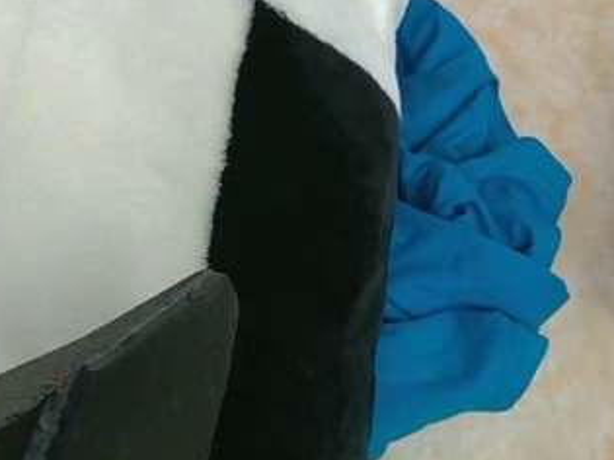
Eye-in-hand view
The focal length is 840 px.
camera-nearest of the surface at column 32, row 388 and the surface at column 527, row 153: the surface at column 32, row 388
farther from viewpoint the surface at column 18, row 160 vs the surface at column 256, row 188: the surface at column 256, row 188
farther of the surface at column 552, row 293 and the surface at column 579, row 188: the surface at column 579, row 188
camera depth of the surface at column 423, row 236: 417 millimetres
true distance the surface at column 552, row 293 to the surface at column 18, row 160: 309 millimetres
Euclidean the surface at column 527, row 153–the surface at column 423, row 236: 93 millimetres
the surface at column 579, row 188 distance from the surface at column 32, row 388: 482 millimetres
